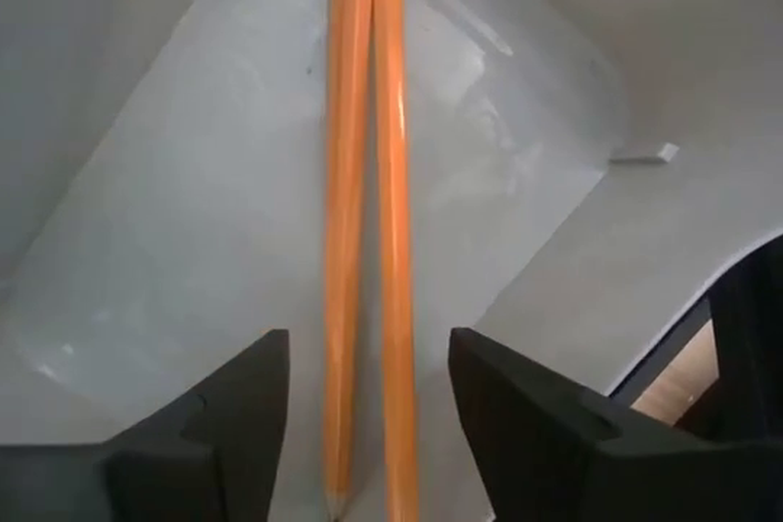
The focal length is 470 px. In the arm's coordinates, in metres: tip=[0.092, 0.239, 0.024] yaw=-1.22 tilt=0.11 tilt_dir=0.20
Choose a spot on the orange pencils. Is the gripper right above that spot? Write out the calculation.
Orange pencils: at (347, 218)
Where the gripper would land: (358, 296)
Offset right in the picture ≈ -0.004 m
Offset up in the picture ≈ 0.024 m
Picture right, in the arm's axes = (cos(yaw), sin(yaw)) = (cos(-1.22), sin(-1.22)) = (0.344, -0.939)
Picture up, in the arm's axes = (-sin(yaw), cos(yaw)) = (0.939, 0.344)
Move = offset right × picture right + offset up × picture up = -0.004 × (0.344, -0.939) + 0.024 × (0.939, 0.344) = (0.021, 0.012) m
New position = tip + move = (0.092, 0.239) + (0.021, 0.012) = (0.113, 0.251) m
Length of the move = √(0.021² + 0.012²) = 0.024 m
Lined up (within 0.02 m)? 0.024 ≥ 0.02, so no
